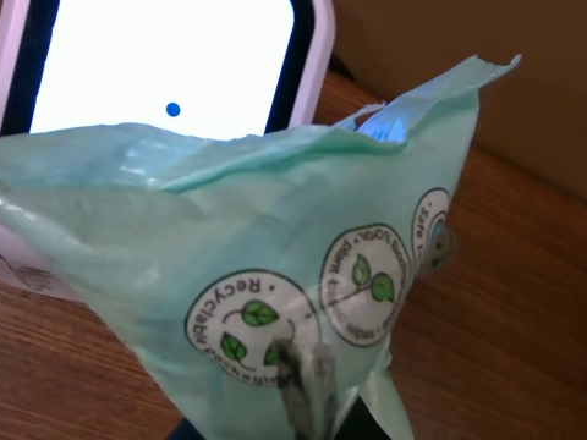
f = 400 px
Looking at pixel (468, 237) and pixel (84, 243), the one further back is pixel (468, 237).
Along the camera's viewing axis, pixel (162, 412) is 6 inches out.
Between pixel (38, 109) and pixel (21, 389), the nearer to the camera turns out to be pixel (38, 109).
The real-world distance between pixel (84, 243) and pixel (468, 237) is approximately 8 inches.
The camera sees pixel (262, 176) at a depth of 3 inches.
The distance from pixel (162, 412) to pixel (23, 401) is 2 inches.
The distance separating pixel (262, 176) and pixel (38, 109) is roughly 3 inches.
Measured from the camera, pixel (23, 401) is 6 inches away.
